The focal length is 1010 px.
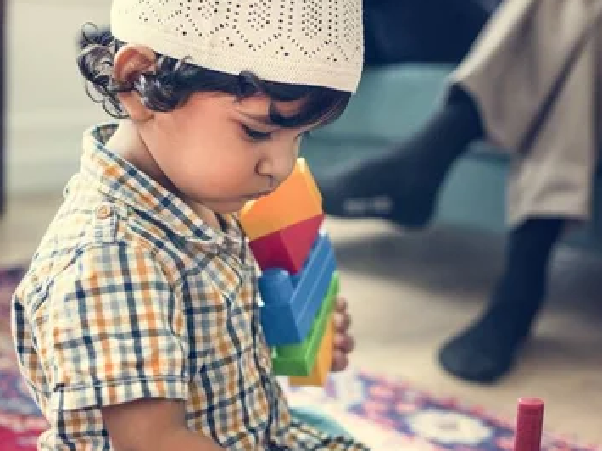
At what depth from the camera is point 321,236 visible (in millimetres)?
795

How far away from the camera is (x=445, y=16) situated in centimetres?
154

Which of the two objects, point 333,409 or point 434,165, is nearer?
point 333,409

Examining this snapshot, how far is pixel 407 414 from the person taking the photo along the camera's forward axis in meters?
1.07

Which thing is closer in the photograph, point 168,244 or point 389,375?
point 168,244

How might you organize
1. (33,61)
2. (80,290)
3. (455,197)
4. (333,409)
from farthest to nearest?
(33,61) > (455,197) > (333,409) > (80,290)

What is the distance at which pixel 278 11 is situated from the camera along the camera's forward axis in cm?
56

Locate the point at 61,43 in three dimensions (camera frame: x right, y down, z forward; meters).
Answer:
(-0.57, -0.44, 2.40)

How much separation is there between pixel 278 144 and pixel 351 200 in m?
0.74

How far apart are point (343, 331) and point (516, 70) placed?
60cm

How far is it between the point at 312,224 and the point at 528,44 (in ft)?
2.18

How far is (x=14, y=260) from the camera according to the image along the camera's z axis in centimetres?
164

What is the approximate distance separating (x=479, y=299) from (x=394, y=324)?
0.73 feet

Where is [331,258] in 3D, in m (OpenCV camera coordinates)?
(0.02, 0.03, 0.80)

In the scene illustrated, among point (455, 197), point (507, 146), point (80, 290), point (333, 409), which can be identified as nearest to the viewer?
point (80, 290)

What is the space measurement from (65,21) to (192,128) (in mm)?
1922

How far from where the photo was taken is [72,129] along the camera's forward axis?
2.48 metres

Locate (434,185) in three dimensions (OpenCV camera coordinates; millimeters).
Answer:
(174, -52, 1319)

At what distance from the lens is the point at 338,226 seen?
2064 millimetres

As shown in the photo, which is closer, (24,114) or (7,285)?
(7,285)

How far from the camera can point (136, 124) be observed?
62 centimetres

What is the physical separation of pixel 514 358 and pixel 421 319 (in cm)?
21

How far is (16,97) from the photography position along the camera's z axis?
7.70ft
